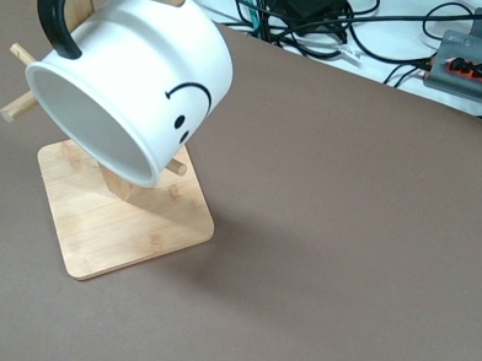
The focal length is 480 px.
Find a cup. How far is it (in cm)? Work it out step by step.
Location: (130, 82)
Edges: (38, 0), (199, 123)
Apparent span = √((199 − 38)² + (123 − 0)²) = 203 px
True span ≈ 10.3 cm
Depth = focal length × true span / apparent span = 480 × 10.3 / 203 = 24.4 cm
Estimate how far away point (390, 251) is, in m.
0.535
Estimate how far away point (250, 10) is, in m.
0.622
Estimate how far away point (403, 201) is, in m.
0.556
